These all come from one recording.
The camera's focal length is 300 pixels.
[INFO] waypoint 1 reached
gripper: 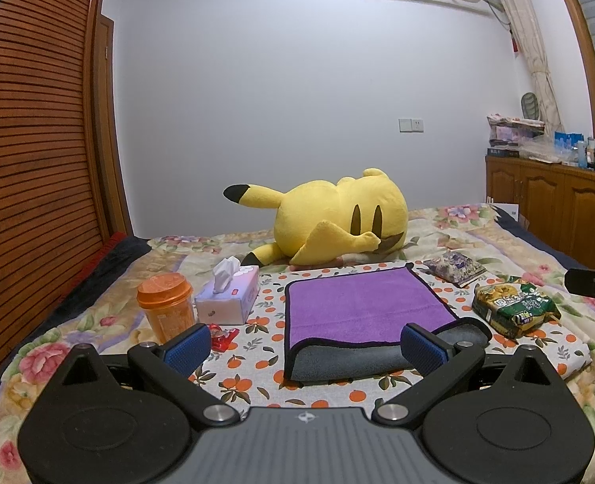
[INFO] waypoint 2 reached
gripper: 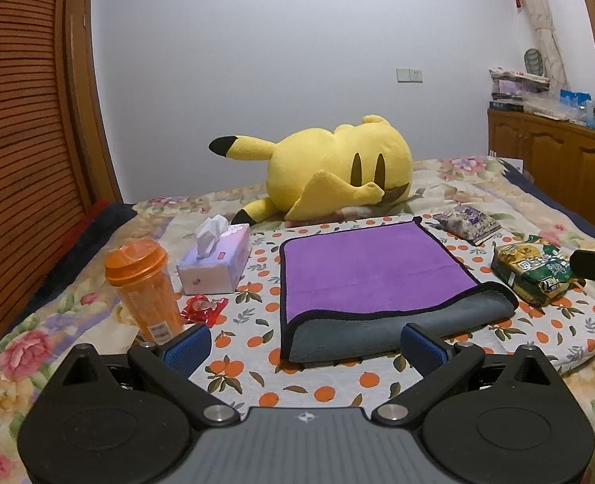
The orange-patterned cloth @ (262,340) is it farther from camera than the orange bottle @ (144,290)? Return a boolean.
true
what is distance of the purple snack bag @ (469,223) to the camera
Maybe 20.4 in.
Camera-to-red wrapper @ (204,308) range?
Depth: 16.0 in.
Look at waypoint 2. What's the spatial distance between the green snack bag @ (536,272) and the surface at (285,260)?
It comes to 16.6 in.
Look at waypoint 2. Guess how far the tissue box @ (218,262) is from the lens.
About 17.4 in from the camera.
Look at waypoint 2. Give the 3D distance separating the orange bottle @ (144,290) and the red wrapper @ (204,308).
My estimate is 4.7 in.
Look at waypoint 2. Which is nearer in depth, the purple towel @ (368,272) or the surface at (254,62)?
The purple towel @ (368,272) is nearer.
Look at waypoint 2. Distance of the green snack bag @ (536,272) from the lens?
Its depth is about 12.6 in.
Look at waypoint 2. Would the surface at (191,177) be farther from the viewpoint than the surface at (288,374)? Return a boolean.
true
